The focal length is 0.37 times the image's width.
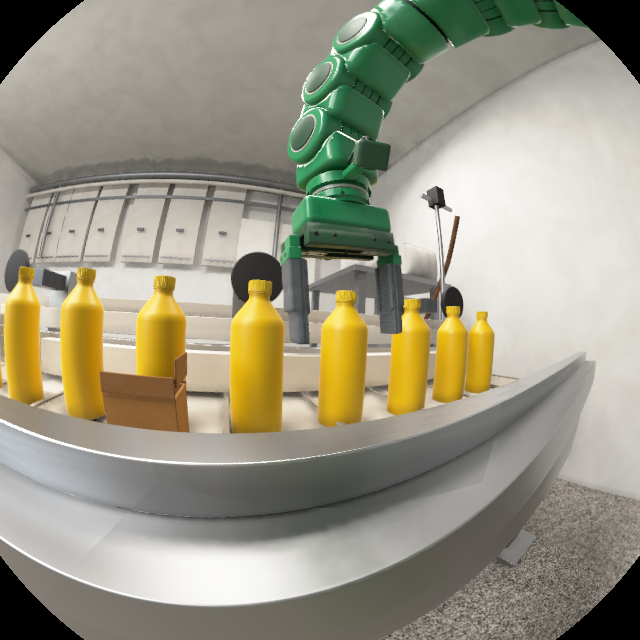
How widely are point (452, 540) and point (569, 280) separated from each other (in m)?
1.959

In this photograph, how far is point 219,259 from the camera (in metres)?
3.127

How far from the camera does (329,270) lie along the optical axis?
3912 mm

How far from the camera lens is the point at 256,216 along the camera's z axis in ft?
11.373

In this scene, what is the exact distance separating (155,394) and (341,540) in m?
0.287

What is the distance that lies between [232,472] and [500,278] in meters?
2.215

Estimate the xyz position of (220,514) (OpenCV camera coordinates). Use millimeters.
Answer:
(-55, 108, 94)

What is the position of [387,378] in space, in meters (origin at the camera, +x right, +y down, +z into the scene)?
(0.261, 0.226, 0.883)

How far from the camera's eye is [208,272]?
3204 millimetres

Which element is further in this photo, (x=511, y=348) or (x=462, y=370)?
(x=511, y=348)

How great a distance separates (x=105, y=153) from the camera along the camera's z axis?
1.948m

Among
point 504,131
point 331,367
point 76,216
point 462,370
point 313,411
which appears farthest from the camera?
point 76,216

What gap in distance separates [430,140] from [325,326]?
3155mm

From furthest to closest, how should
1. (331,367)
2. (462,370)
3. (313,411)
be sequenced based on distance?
1. (462,370)
2. (313,411)
3. (331,367)

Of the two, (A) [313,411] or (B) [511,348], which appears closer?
(A) [313,411]

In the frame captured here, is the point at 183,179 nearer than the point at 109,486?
No

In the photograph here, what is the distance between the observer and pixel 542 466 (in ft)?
0.494

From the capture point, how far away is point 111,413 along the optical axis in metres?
0.230

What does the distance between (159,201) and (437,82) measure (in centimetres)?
391.7

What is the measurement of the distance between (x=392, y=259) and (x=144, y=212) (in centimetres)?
395.2

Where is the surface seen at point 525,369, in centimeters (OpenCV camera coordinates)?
(158.5, 38.2, 134.1)

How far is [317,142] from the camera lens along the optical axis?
0.192 meters

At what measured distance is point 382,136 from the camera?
2374mm
